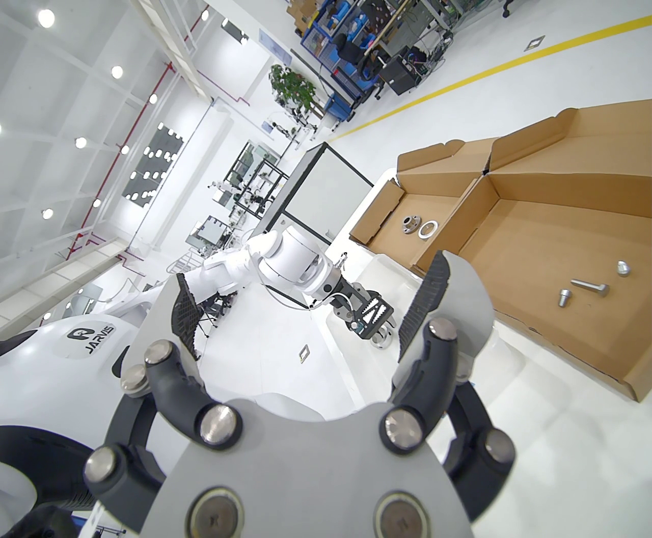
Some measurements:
If the image were wrongly displayed as its mirror image, which way would one look from the bolt at (564, 294) to find the green plant, right or left?
=> right
If this photo were flipped vertically, which side would the bolt at (564, 294) be on, right or left?
=> right
Switching sharp focus from the green plant to the bolt at (564, 294), should the focus distance move nearer or farther?
=> nearer
To get the washer box at (435, 176) out of the picture by the longest sideways route, do I slide it left or right?
=> left
If the bolt at (564, 294) and the green plant swapped places, would the bolt at (564, 294) end up farther from the camera than it is now?
=> yes
To tow the washer box at (435, 176) closer to the centre of the photo, which side of it should the rope be tied to, left or right?
=> left
